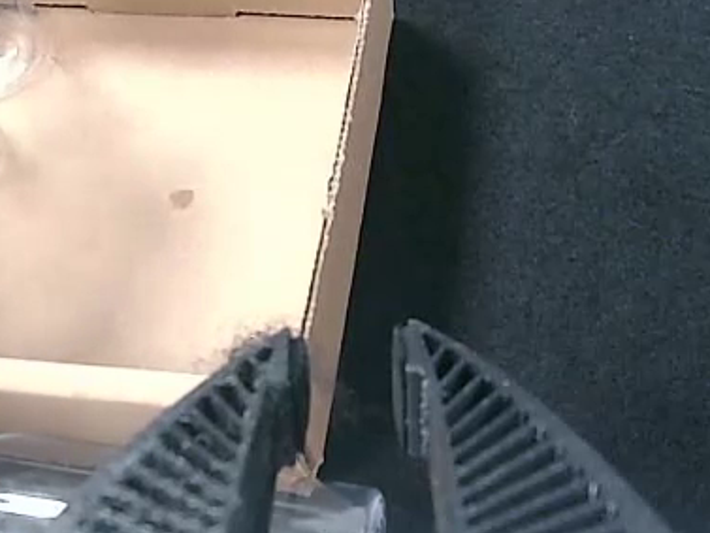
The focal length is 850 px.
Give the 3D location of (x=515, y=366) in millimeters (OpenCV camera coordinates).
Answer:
(39, 24, 209)

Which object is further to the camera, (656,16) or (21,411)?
(656,16)

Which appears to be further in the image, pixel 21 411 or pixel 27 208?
pixel 27 208

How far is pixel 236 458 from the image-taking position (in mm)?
107

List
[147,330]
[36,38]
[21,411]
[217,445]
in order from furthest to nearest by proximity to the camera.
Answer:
[36,38], [147,330], [21,411], [217,445]

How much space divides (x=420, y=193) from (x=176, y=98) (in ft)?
0.268

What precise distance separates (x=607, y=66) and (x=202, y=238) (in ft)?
0.419

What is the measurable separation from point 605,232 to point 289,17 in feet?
0.396

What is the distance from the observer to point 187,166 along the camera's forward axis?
247 millimetres

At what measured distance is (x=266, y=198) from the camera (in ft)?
0.781

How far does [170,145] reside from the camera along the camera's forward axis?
251mm

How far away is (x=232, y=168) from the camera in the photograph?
0.245m

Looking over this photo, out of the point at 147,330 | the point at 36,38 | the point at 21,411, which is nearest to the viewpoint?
the point at 21,411

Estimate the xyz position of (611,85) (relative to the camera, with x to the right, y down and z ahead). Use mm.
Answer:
(75, -53, 246)

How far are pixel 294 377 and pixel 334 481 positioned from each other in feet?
0.258

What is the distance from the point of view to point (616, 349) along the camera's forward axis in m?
0.208

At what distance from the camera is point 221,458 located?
10.7cm

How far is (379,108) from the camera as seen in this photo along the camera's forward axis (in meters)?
0.244

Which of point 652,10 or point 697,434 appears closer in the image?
point 697,434

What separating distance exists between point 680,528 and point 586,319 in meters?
0.053

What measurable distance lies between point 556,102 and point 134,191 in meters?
0.124

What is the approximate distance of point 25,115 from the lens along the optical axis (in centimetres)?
26.3

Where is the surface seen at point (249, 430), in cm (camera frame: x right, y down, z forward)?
(-1.3, 2.1, 11.1)
